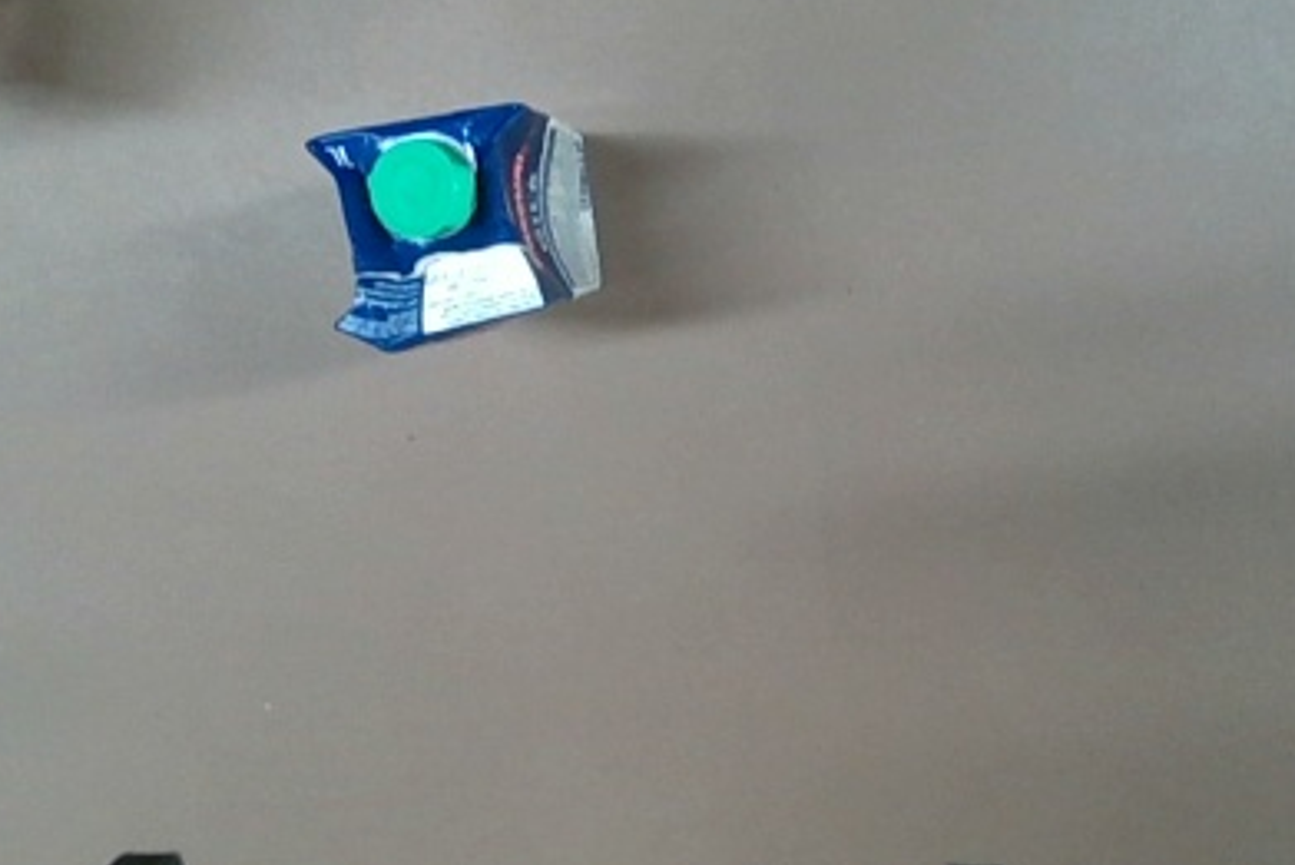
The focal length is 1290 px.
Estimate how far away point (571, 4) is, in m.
0.572
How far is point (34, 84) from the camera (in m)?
0.585
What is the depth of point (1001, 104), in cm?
57.4
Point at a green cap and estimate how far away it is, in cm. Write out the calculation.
Pixel: (425, 197)
Edges: (422, 134), (422, 243)
Size in the image = 243 - 134 = 109 px
Actual size: about 3.3 cm
Depth = focal length * actual size / size in the image = 1290 * 3.3 / 109 = 39.1 cm
